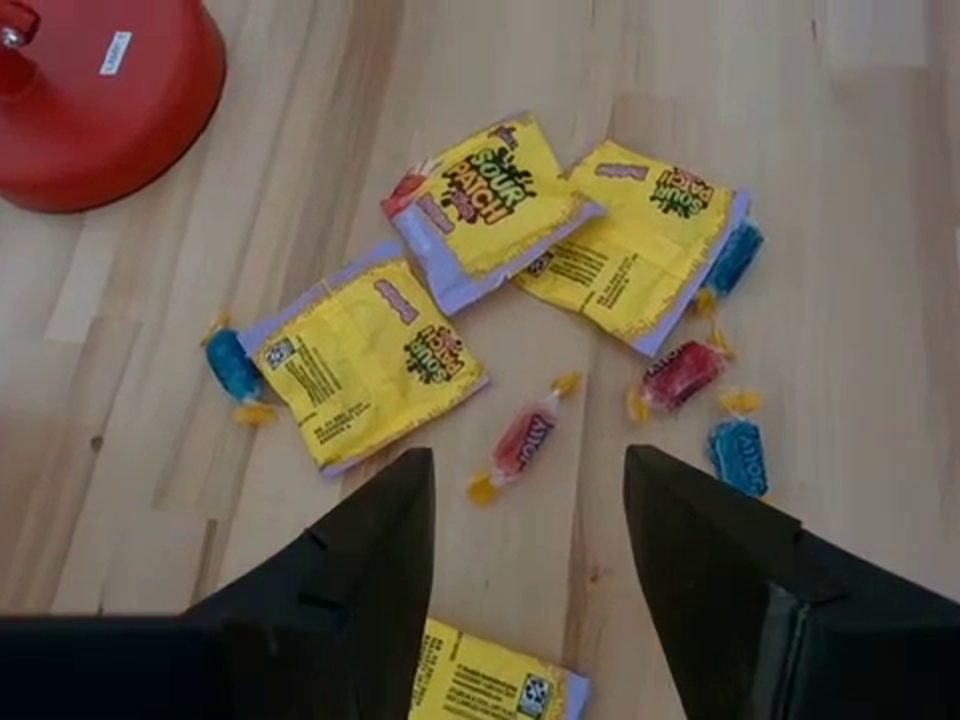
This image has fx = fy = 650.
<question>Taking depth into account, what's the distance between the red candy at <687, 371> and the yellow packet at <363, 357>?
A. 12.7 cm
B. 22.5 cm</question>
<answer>A. 12.7 cm</answer>
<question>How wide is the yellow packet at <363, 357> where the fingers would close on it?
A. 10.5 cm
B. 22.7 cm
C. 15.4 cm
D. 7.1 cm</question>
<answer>D. 7.1 cm</answer>
